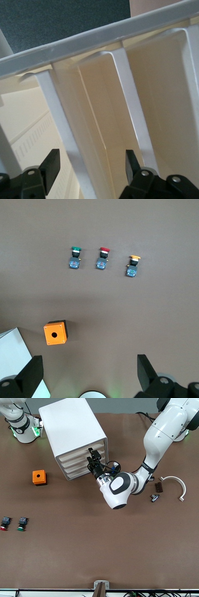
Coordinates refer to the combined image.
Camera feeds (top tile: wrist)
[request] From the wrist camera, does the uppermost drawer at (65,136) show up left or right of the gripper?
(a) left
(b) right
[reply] a
